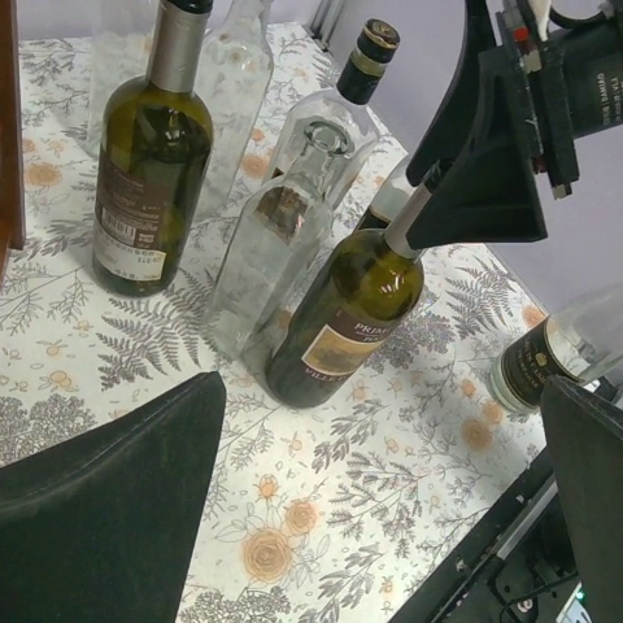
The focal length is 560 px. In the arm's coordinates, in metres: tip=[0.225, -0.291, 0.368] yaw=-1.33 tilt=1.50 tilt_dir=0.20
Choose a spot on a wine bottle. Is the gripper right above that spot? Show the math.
Wine bottle: pixel (155, 142)
Where the gripper would land: (168, 594)
Gap right in the image ~ -0.094 m
Gap up in the image ~ 0.242 m
Image right, in the arm's axes = (cos(yaw), sin(yaw)) = (cos(-1.33), sin(-1.33)) = (0.238, -0.971)
Image up, in the arm's axes = (-sin(yaw), cos(yaw)) = (0.971, 0.238)
Move = gap right * image right + gap up * image up = -0.094 * (0.238, -0.971) + 0.242 * (0.971, 0.238) = (0.213, 0.149) m
Goal = tip + move = (0.225, -0.291) + (0.213, 0.149) = (0.438, -0.142) m
Length of the move = sqrt(0.213**2 + 0.149**2) = 0.260 m
Lined up (within 0.02 m)? 0.260 >= 0.02, so no
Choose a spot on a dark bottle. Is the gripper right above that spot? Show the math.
Dark bottle: pixel (361, 297)
Where the gripper would land: (168, 594)
Gap right in the image ~ 0.063 m
Gap up in the image ~ 0.169 m
Image right, in the arm's axes = (cos(yaw), sin(yaw)) = (cos(-1.33), sin(-1.33)) = (0.238, -0.971)
Image up, in the arm's axes = (-sin(yaw), cos(yaw)) = (0.971, 0.238)
Move = gap right * image right + gap up * image up = 0.063 * (0.238, -0.971) + 0.169 * (0.971, 0.238) = (0.179, -0.021) m
Goal = tip + move = (0.225, -0.291) + (0.179, -0.021) = (0.404, -0.312) m
Length of the move = sqrt(0.179**2 + (-0.021)**2) = 0.180 m
Lined up (within 0.02 m)? 0.180 >= 0.02, so no
